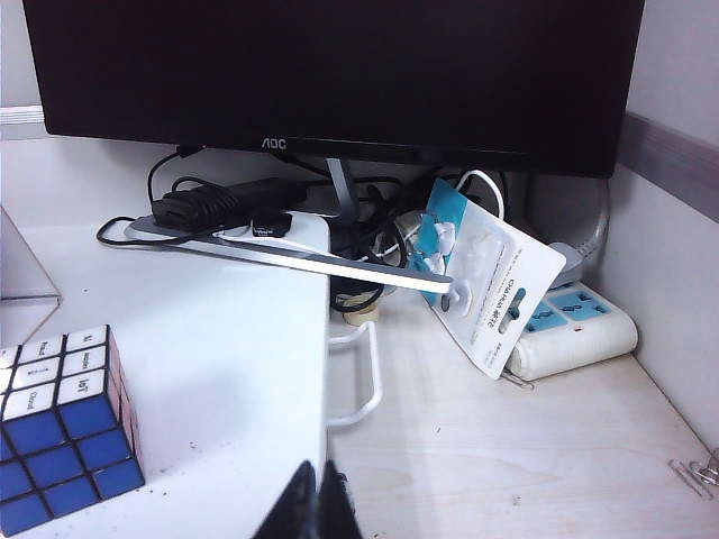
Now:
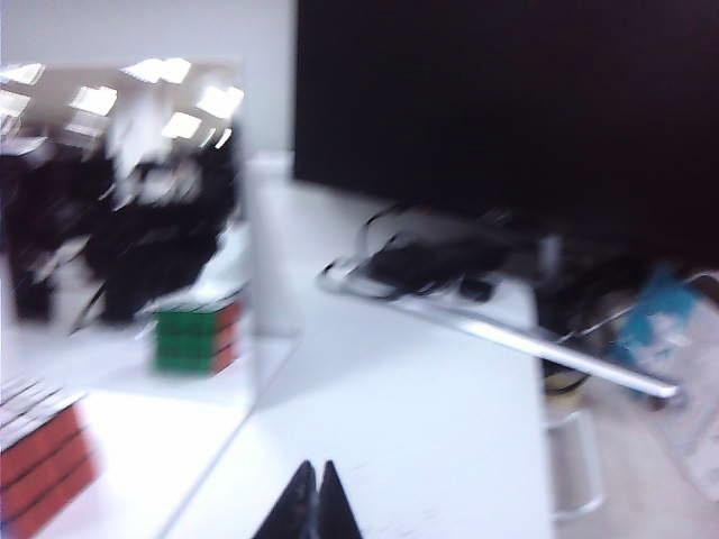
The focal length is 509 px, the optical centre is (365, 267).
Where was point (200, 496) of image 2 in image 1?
out of view
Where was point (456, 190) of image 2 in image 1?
[232, 116]
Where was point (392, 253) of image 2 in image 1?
[175, 196]
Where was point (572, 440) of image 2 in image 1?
[366, 350]
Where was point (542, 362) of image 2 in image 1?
[335, 280]
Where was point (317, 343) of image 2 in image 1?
[84, 300]
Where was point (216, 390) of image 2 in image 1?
out of view
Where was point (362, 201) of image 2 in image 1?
[141, 148]
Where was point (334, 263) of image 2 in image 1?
[117, 218]
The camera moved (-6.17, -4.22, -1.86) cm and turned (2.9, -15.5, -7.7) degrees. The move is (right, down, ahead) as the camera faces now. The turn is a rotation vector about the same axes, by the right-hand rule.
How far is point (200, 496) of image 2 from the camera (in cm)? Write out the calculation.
Match in image 1: out of view, so can't triangulate
Depth ≈ 29.6 cm
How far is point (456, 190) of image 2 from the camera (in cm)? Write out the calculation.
Match in image 1: (232, 116)
Lens distortion: small
Corrected for the turn = (232, 116) rotated by (-2.9, 15.5, 7.7) degrees = (392, 141)
Parallax in x = 392 - 456 = -64 px
Pixels from centre = 392 - 365 = 27 px
Depth = (focal length * move right - pixels from centre * move ahead) / parallax = (509 * (-6.17) - 27 * (-1.86)) / (-64) = (-3140.53 - (-50.22)) / (-64) = -3090.31 / (-64) = 48.3 cm
